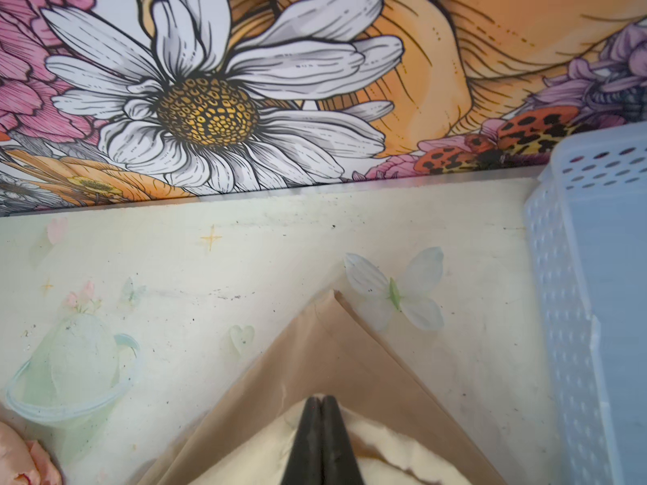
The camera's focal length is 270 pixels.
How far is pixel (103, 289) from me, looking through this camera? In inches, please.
16.2 inches, roughly.
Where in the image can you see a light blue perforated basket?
(633, 294)
